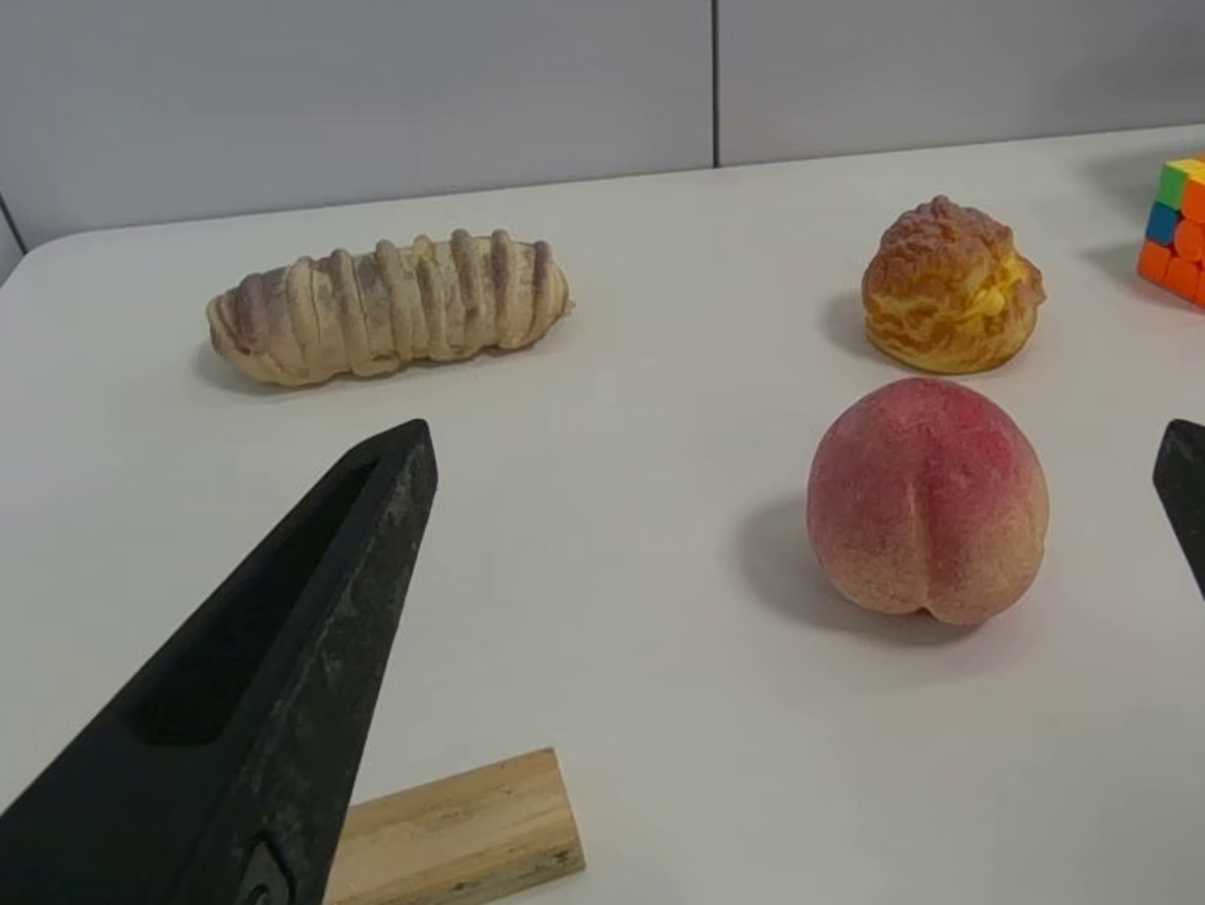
If a waterline drawn on the image rose steadily from its bottom edge, which of the small wooden block at (465, 839) or the shell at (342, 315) would it reach first?
=> the small wooden block
Suppose a robot drags the shell a little to the left. Relative to the image, is that toward the centre or away from the centre?
=> away from the centre
Which side should I shove the shell from, right or left, so it slides out of the frame across the more distant side edge?
=> left
Suppose the shell and the small wooden block at (465, 839) were shifted, keeping their distances from the camera, so it looked straight through both. Which would be in front, the small wooden block at (465, 839) or the shell?
=> the small wooden block
